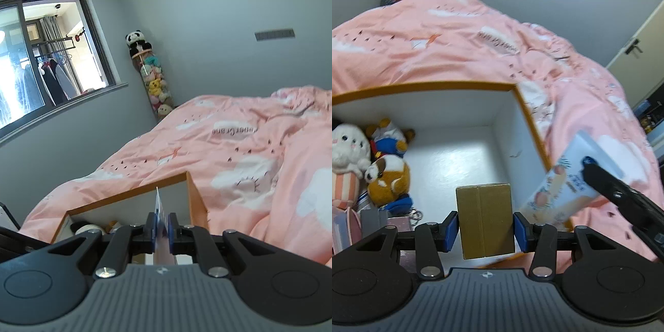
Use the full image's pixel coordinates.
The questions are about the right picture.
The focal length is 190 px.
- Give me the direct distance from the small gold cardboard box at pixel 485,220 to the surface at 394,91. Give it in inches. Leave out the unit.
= 6.9
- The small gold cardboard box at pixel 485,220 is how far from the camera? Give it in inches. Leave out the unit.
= 5.0
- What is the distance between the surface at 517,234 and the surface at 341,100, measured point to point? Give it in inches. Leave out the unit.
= 9.0
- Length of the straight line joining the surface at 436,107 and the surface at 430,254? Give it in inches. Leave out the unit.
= 8.1
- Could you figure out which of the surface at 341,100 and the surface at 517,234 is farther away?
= surface at 341,100
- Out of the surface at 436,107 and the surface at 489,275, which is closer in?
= surface at 489,275
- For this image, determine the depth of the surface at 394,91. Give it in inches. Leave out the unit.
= 7.2
